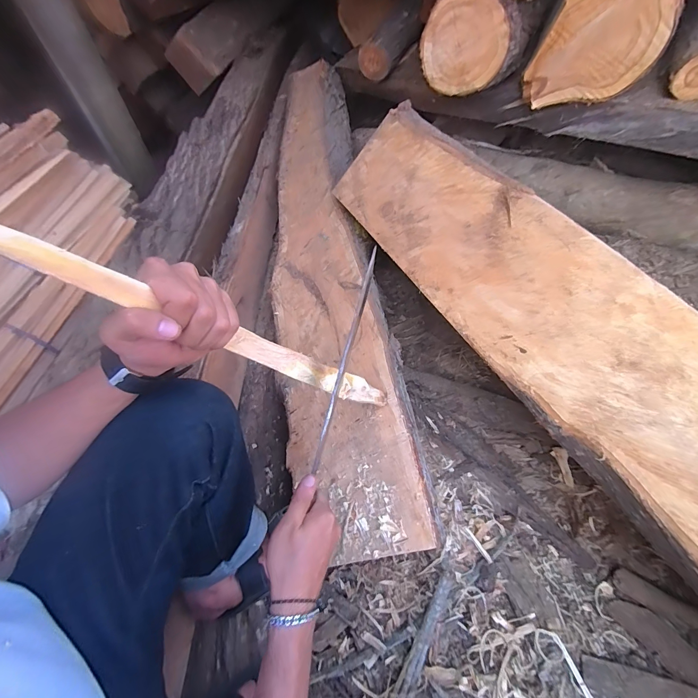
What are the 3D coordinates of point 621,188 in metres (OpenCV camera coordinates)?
(0.772, -0.454, 0.979)

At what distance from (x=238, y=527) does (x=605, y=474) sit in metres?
0.586

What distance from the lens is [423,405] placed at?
914 millimetres

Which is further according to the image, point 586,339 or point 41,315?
point 41,315

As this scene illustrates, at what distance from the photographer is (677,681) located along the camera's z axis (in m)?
0.602

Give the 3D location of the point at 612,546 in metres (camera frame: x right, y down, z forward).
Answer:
(0.548, 0.412, 0.719)

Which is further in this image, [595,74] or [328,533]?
[595,74]

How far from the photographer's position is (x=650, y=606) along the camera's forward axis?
0.651 m

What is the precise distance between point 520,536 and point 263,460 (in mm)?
580

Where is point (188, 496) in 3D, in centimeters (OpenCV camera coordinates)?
(-16.2, 14.9, 34.8)

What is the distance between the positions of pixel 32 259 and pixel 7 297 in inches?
33.71

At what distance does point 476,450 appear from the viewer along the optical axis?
84.1 centimetres

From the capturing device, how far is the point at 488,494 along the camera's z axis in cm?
76.3

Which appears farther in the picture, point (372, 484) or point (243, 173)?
point (243, 173)

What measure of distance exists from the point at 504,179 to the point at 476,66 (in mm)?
359

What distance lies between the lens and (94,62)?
1.155 m

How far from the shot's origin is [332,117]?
1184mm

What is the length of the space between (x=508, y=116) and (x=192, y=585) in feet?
4.225

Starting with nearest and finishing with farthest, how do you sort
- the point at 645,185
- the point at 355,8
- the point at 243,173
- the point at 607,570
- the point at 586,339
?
the point at 586,339 < the point at 607,570 < the point at 645,185 < the point at 243,173 < the point at 355,8

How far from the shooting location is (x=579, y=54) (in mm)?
752

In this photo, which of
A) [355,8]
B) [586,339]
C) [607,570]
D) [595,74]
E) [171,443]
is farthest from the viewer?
[355,8]

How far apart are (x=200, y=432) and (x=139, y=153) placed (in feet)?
4.889

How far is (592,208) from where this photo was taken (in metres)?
1.021
